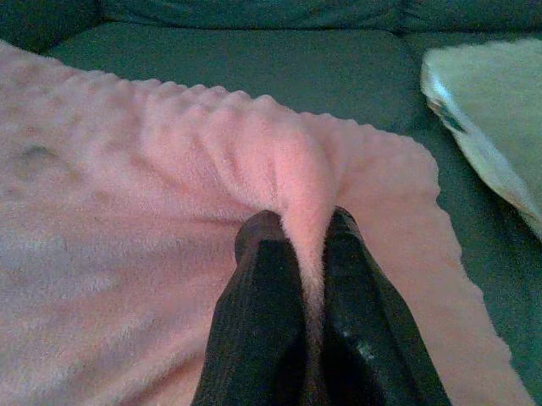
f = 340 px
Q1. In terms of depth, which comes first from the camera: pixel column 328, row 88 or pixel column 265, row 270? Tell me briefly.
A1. It's pixel column 265, row 270.

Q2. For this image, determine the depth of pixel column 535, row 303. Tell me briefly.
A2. Maybe 20.4 centimeters.

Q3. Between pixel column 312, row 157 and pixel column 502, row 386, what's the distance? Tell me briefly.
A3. My estimate is 8.0 centimeters.

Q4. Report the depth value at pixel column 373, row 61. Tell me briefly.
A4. About 44.9 centimeters.

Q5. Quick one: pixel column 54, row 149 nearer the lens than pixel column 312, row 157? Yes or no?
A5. no

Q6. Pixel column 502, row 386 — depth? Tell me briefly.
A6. 9.1 centimeters.

